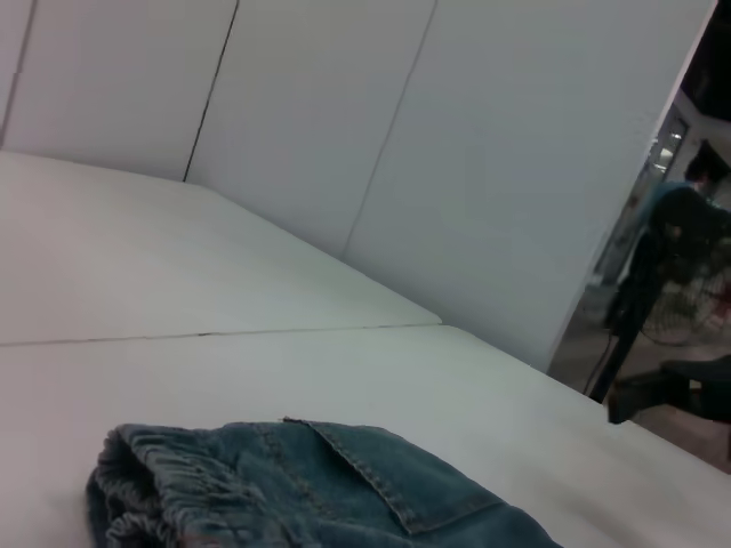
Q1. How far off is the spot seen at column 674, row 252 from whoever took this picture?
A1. approximately 164.8 cm

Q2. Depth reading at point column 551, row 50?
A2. approximately 97.3 cm

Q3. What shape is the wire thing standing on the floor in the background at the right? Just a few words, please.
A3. Round, like a fan cage

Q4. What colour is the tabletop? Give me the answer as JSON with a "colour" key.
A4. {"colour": "white"}

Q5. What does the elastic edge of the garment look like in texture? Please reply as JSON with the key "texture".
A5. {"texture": "gathered and ruffled"}

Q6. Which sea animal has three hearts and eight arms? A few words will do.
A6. The octopus

